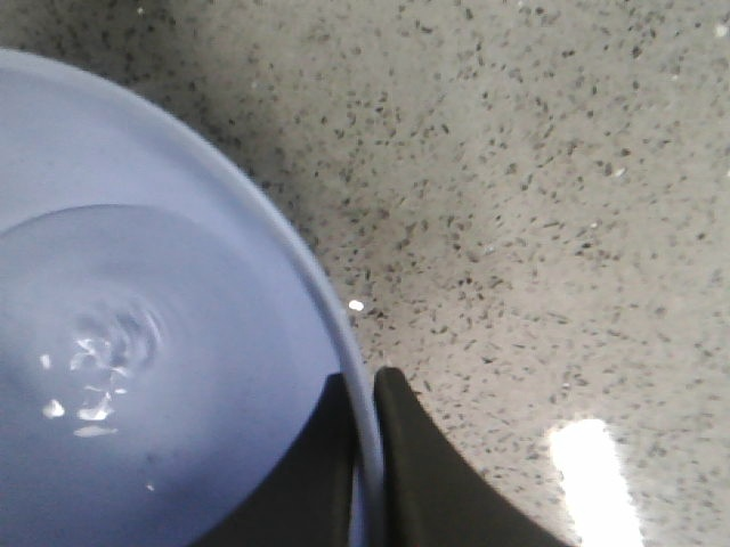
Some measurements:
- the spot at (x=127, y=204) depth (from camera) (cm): 15.0
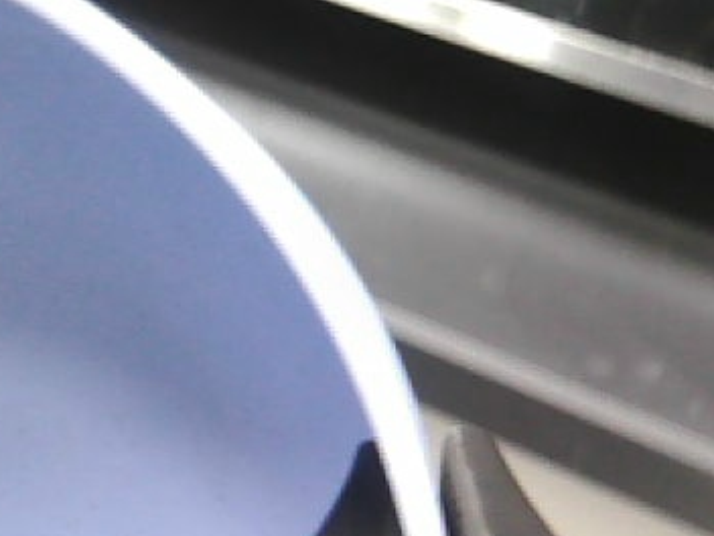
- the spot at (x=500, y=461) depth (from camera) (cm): 10.5
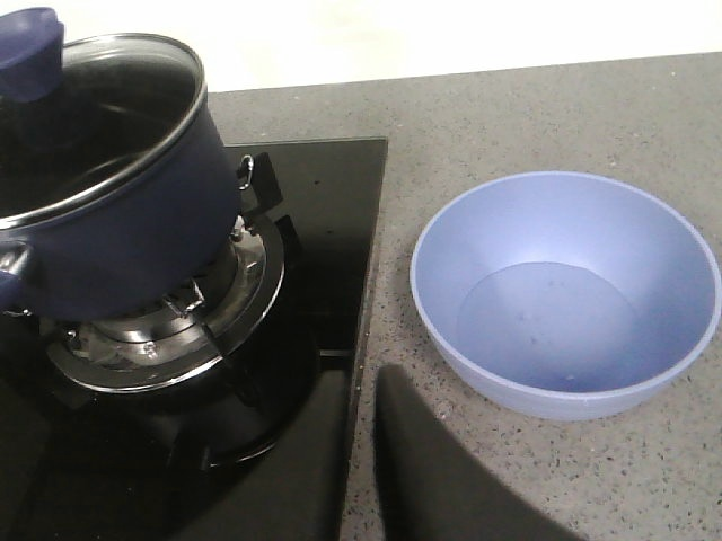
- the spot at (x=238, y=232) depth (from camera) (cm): 42.5
